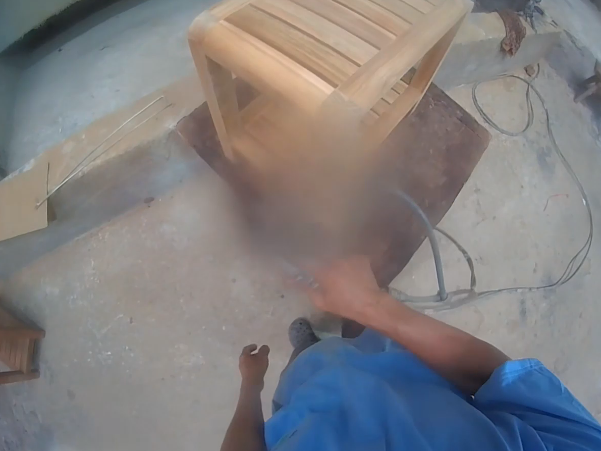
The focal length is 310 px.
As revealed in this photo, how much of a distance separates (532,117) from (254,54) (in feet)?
7.742

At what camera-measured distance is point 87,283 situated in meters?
1.343

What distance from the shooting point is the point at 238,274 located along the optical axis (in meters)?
1.383

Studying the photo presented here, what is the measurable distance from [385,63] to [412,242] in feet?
1.630

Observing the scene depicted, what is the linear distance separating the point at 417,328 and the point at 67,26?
2.697m

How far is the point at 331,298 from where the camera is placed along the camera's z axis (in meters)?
0.399

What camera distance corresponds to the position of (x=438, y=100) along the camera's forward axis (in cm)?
91.7

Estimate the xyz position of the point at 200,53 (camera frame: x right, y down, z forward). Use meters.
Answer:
(-0.158, -0.266, 0.419)

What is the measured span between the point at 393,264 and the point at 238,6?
25.70 inches

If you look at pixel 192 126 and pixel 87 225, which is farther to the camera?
pixel 87 225

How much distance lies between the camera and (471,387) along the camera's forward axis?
1.089 feet

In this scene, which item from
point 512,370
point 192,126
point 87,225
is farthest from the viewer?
point 87,225

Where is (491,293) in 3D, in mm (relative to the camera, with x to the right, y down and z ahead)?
(1007, 378, 1416)

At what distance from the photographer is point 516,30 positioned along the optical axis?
1406mm

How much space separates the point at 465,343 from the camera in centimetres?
35.3

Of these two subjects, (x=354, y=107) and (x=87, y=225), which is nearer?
(x=354, y=107)

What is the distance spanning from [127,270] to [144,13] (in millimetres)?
1826

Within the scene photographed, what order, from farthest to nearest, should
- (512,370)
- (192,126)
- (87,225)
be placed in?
(87,225) > (192,126) > (512,370)

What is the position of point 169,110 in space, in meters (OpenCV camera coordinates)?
(-0.477, -0.410, 1.010)

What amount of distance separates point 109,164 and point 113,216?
0.463 m

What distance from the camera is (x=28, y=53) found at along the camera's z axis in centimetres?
140.5

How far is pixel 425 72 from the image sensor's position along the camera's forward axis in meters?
0.688

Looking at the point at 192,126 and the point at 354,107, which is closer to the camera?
the point at 354,107
